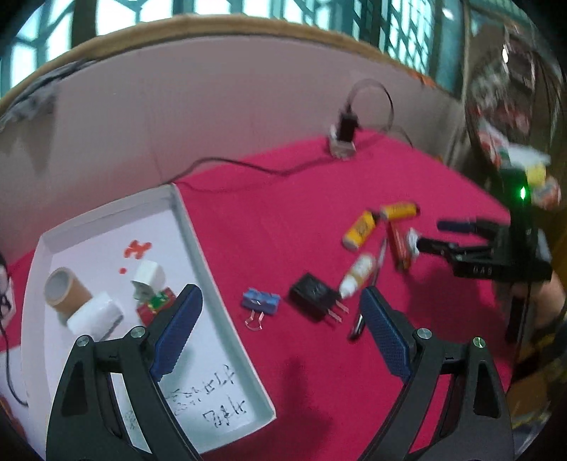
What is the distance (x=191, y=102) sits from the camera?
29.0cm

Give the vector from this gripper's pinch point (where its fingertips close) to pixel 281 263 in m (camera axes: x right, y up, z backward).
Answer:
(0.001, 0.001, -0.110)

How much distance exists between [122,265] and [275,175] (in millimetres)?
279

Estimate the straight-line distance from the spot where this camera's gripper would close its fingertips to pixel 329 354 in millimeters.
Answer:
94

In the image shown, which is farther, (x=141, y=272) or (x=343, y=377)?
(x=141, y=272)

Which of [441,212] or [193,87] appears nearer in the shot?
[193,87]

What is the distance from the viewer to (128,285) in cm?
19.7

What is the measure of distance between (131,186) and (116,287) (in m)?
0.194

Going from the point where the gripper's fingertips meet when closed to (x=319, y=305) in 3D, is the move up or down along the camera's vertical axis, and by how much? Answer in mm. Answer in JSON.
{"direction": "down", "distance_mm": 30}

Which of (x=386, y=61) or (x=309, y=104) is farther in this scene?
(x=386, y=61)

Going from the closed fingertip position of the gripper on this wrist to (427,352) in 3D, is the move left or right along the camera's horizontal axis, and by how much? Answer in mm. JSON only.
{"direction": "right", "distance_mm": 52}

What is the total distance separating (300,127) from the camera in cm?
46.3

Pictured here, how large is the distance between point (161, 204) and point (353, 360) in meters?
0.309

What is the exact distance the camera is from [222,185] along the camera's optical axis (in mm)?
345

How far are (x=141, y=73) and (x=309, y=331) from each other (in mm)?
398

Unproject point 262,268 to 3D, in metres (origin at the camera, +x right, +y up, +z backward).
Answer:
(-0.020, -0.039, -0.235)

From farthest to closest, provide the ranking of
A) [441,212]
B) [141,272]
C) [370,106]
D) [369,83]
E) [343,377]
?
[370,106] → [369,83] → [441,212] → [141,272] → [343,377]

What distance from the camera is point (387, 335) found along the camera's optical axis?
77mm

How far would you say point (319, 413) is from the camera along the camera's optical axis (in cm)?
13.0

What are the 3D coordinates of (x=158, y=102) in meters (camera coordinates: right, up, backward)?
(-0.189, 0.201, -0.255)

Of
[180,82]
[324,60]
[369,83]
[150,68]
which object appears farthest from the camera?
[369,83]

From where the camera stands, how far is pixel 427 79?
70.6 cm

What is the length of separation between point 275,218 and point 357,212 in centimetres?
12.1

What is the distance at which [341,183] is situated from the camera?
0.366m

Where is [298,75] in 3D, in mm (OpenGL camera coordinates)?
(38, 329, -369)

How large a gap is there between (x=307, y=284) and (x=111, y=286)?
0.222 meters

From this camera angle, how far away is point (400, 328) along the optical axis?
0.072m
